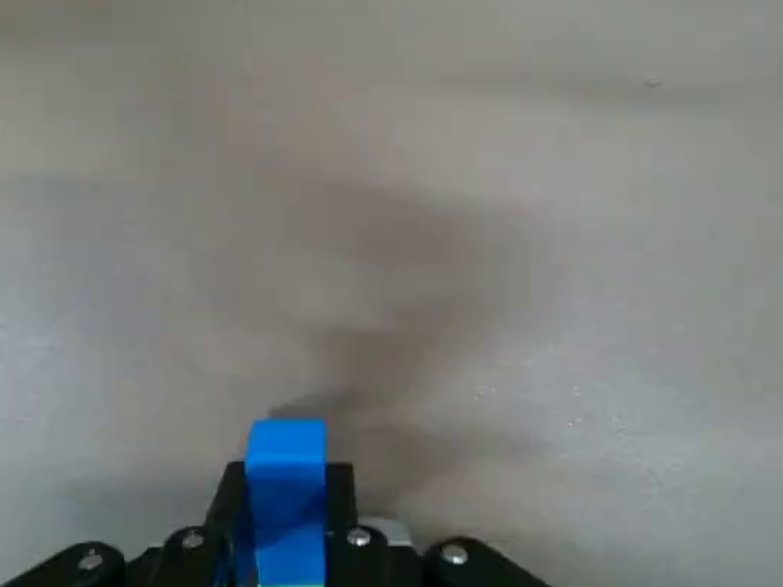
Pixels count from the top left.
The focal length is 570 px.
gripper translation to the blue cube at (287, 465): 0 cm to the left, then 2 cm up, then 2 cm back
